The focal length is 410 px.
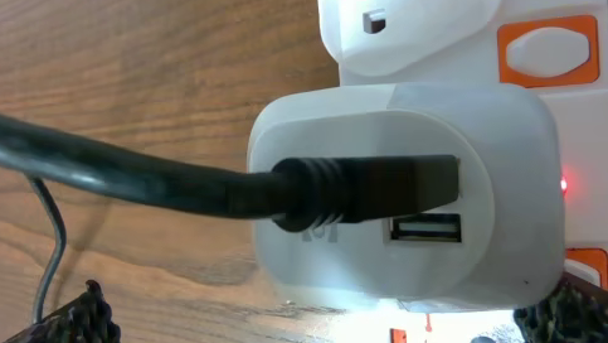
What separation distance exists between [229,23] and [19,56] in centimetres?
16.7

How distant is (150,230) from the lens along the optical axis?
200 millimetres

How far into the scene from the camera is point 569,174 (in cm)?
9.4

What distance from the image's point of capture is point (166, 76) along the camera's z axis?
0.188 metres

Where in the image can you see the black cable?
(92, 162)

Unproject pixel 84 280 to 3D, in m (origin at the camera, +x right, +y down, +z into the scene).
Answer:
(-0.124, 0.062, 0.230)

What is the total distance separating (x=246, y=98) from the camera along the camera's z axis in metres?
0.167

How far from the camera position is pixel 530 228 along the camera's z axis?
0.227 feet

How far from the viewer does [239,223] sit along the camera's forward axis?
0.567ft

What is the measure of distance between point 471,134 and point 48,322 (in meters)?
0.086

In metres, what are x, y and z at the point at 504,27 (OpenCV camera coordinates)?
(0.046, -0.033, 0.094)

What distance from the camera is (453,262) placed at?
0.073 meters

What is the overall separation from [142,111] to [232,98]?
5.6 cm

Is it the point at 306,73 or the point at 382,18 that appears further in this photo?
the point at 306,73

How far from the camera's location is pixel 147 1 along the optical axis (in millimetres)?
191

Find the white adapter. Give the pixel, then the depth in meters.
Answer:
(407,274), 0.077 meters

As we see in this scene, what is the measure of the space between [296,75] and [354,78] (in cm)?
4.7

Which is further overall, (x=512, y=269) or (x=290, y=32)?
(x=290, y=32)

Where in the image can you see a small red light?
[563,183]
